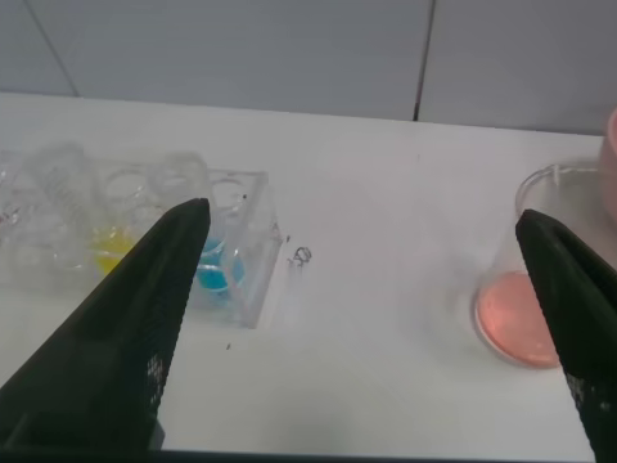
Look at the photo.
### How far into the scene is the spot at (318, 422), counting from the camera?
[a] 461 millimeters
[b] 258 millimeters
[b] 258 millimeters

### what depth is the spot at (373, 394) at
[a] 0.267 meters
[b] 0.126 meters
[a] 0.267 meters

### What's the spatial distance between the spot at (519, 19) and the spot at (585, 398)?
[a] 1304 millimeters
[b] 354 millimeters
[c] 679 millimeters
[b] 354 millimeters

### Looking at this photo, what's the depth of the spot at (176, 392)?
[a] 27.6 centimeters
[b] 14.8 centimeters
[a] 27.6 centimeters

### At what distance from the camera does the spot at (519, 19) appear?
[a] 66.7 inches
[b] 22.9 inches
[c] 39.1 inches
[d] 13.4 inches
[d] 13.4 inches

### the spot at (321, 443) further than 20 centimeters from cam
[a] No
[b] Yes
[b] Yes

